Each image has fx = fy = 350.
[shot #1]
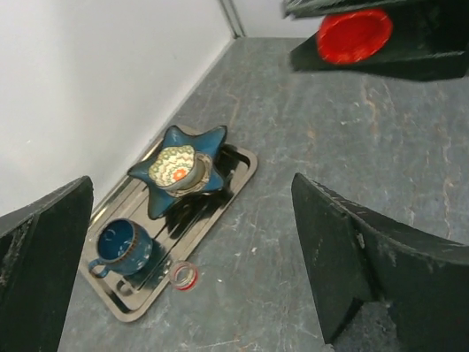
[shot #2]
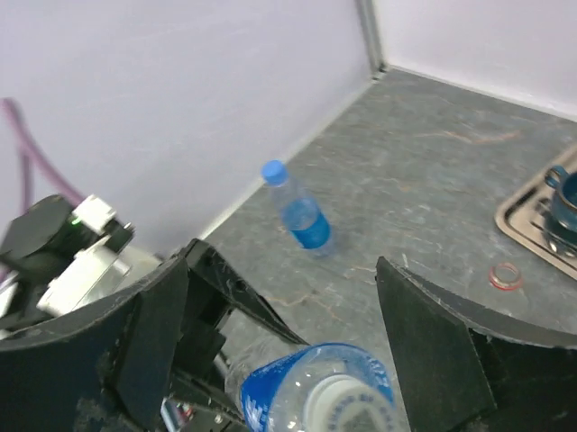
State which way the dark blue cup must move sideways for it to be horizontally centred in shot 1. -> right
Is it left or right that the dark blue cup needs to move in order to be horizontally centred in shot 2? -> left
